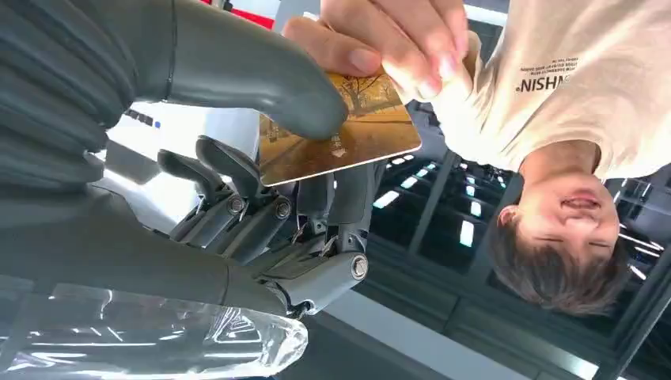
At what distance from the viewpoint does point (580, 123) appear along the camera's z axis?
486mm

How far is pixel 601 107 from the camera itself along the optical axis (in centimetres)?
47.7

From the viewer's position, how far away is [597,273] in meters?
0.426

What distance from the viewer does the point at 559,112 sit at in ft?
1.624

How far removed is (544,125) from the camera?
50.7 cm

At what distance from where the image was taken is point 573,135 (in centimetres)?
49.0

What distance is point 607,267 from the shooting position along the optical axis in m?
0.426

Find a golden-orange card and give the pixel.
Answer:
(340, 138)
